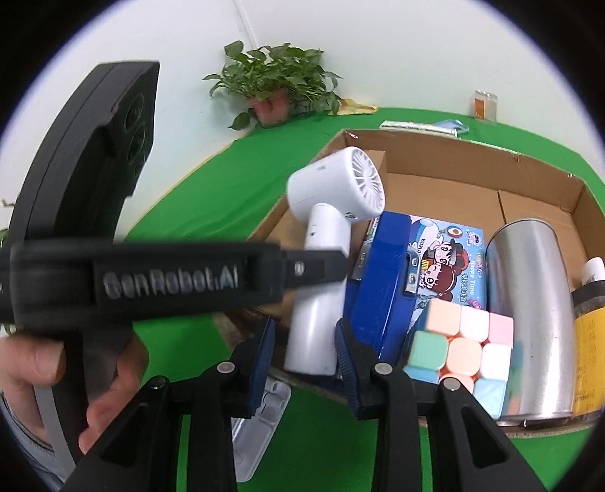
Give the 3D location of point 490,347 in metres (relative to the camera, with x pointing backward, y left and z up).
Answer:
(-0.075, -0.088, -0.042)

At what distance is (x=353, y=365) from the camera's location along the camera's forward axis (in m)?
0.079

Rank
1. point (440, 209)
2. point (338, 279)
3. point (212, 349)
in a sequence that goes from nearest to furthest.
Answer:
point (338, 279) < point (212, 349) < point (440, 209)

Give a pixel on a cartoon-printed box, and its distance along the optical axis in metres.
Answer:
(449,257), 0.174 metres

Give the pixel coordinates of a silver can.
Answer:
(529, 310)

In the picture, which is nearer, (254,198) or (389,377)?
(389,377)

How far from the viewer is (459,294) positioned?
151 mm

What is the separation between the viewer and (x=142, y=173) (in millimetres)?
533

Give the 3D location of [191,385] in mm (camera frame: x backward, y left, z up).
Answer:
(-68, 41, -46)

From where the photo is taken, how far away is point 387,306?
0.124 m

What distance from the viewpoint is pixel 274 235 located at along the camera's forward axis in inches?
8.30

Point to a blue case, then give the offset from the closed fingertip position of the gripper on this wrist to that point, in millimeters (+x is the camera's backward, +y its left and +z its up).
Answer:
[382, 280], offset (-2, -46, 24)

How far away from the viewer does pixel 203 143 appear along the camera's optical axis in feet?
2.282

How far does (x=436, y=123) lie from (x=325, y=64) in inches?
19.25

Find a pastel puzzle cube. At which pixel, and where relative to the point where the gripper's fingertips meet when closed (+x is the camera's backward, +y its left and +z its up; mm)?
(461, 347), offset (48, -71, -4)

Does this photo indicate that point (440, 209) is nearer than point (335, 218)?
No

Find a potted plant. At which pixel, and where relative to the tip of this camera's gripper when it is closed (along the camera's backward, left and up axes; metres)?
(275, 83), offset (-0.475, 0.093, 0.621)

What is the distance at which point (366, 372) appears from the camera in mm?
75

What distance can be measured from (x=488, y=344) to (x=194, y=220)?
1.550 feet

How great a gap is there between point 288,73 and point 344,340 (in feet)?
2.703

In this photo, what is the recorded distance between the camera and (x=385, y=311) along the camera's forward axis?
12.3cm

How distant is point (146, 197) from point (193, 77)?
17.68 inches
